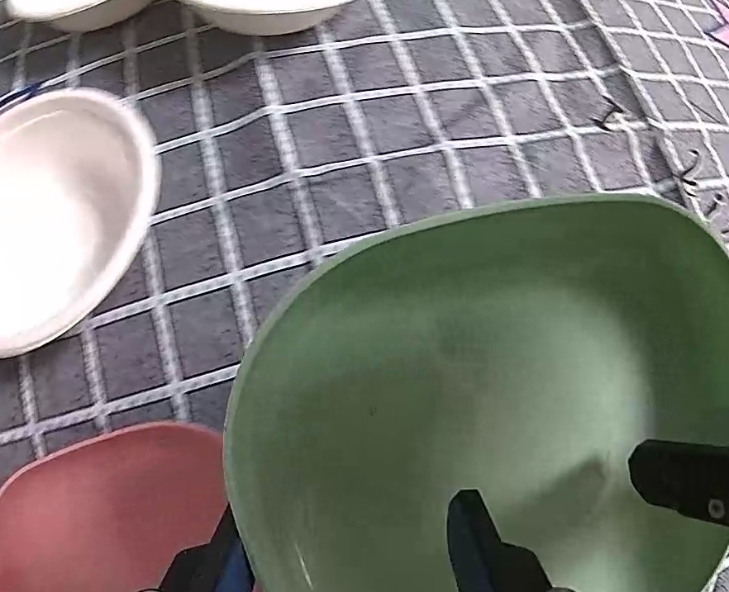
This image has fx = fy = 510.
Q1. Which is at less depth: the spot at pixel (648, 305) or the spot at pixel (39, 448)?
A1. That would be the spot at pixel (648, 305).

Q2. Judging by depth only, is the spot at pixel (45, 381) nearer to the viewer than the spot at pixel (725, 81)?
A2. Yes

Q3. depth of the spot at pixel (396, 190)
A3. Approximately 281 millimeters.

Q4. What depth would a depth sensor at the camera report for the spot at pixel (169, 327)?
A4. Looks like 264 millimeters.

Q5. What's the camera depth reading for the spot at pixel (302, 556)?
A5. The camera is 130 millimeters from the spot at pixel (302, 556).

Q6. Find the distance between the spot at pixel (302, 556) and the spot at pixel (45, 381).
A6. Best guess: 216 millimeters.

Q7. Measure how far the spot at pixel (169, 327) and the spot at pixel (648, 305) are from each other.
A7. Roughly 231 millimeters.

